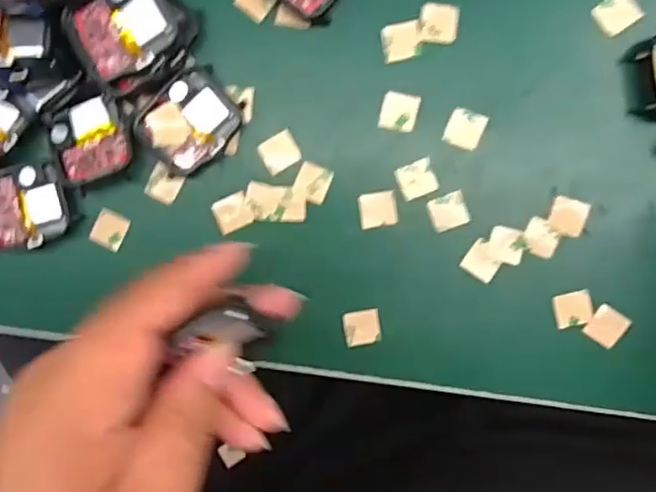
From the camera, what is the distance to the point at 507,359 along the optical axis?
286 mm

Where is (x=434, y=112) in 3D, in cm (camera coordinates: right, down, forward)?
(4.6, -6.0, 27.4)

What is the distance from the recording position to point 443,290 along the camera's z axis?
28.2 cm

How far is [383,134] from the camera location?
273 mm

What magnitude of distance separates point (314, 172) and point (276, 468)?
222 mm

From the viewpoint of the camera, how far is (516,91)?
0.28 meters

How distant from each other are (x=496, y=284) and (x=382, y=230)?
58mm

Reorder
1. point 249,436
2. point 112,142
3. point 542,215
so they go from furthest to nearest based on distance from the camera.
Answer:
point 542,215
point 112,142
point 249,436

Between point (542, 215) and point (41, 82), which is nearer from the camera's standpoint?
point (41, 82)

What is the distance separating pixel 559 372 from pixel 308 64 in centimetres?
18.3

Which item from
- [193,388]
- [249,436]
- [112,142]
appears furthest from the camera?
[112,142]

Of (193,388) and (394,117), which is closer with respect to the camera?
(193,388)

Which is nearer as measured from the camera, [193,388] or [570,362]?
[193,388]

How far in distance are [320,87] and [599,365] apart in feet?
0.59

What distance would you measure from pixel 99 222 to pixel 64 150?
37 mm

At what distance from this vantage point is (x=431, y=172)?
27.6 centimetres

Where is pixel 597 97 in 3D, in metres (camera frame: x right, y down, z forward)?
(0.117, -0.066, 0.279)

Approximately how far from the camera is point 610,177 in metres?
0.28

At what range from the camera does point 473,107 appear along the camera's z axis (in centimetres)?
27.5

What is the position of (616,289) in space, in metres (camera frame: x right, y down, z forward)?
(0.128, 0.020, 0.287)

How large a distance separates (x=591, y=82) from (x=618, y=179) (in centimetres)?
4.5

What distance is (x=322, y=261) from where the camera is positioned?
0.918ft

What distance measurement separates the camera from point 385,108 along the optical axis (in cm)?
27.1
